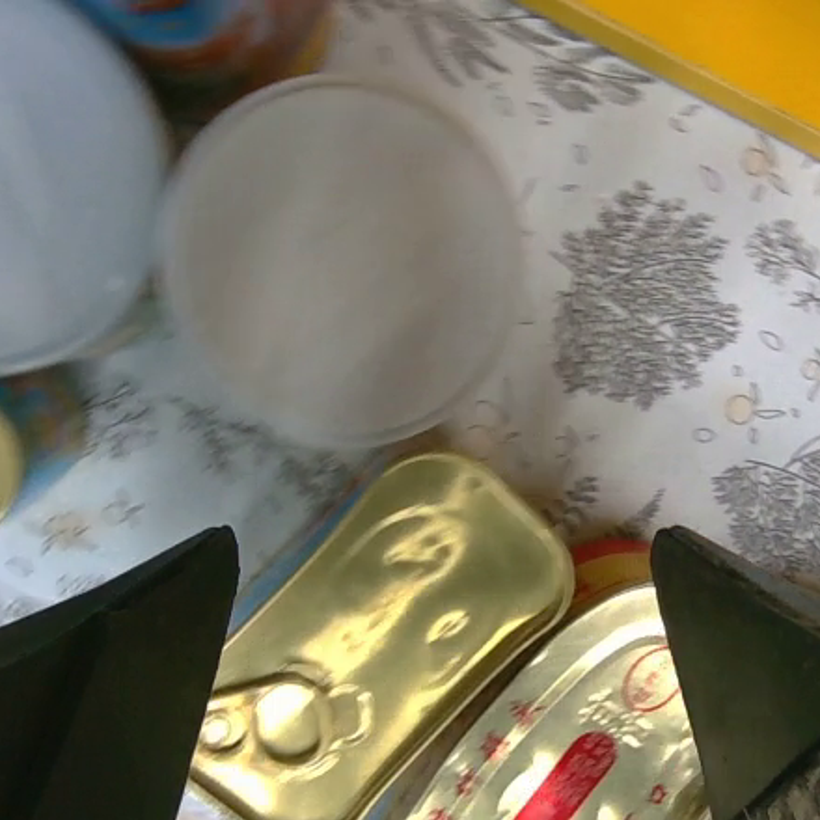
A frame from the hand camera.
<question>The gold rectangular tin at [440, 576] is how far from the camera? Reply in plain English.</question>
<answer>In this image, the depth of the gold rectangular tin at [440, 576] is roughly 17.3 cm.</answer>
<question>Tell me the actual length of the gold rectangular tin at [440, 576]. Reply in plain English.</question>
<answer>The longest measurement of the gold rectangular tin at [440, 576] is around 9.9 cm.</answer>
